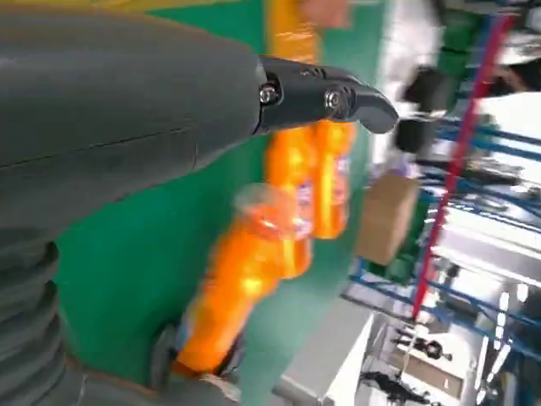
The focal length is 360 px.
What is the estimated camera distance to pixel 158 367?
0.443 metres

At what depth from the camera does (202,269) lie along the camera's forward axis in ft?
1.613

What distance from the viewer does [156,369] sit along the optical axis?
443 mm

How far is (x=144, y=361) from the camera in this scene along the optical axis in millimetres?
452

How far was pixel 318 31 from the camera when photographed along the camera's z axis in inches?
21.26
